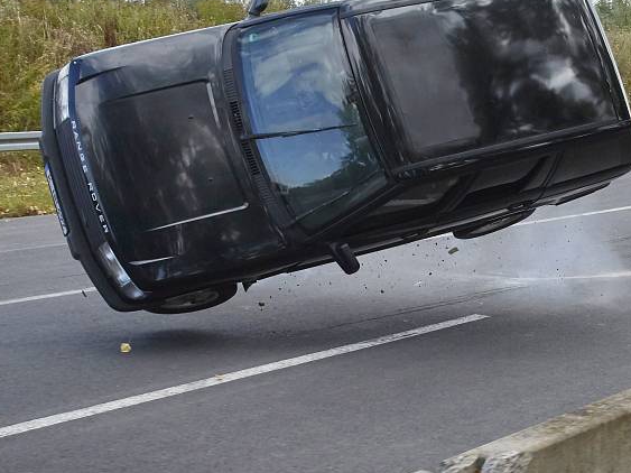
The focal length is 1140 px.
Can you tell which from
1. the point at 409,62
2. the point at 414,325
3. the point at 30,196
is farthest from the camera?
the point at 30,196

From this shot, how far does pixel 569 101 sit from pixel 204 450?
3286 millimetres

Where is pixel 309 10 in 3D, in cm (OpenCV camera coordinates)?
(-3, -137, 687)

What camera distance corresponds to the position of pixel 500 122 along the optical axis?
6.76 metres

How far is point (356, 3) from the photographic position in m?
6.67

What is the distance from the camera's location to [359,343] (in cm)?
743

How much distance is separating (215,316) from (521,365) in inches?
99.2

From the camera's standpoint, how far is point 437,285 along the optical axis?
9.60m

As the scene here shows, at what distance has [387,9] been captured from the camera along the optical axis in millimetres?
6702

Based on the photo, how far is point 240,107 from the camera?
6950mm

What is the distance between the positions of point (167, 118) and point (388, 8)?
5.01ft

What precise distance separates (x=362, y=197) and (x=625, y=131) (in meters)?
1.88

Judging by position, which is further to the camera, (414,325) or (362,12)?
(414,325)

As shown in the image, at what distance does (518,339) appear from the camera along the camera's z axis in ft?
25.0

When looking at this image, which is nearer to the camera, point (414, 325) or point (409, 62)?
point (409, 62)

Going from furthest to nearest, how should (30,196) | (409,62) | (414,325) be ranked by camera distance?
(30,196) → (414,325) → (409,62)

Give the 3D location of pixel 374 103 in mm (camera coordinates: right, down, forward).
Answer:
(341, -763, 6532)

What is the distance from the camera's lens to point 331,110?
6698 mm

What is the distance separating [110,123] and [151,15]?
825 inches

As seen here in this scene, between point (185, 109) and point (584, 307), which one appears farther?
point (584, 307)

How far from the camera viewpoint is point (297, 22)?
690 cm

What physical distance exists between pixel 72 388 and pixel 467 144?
8.73ft

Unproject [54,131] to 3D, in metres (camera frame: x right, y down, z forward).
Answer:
(-1.73, -0.70, 7.49)
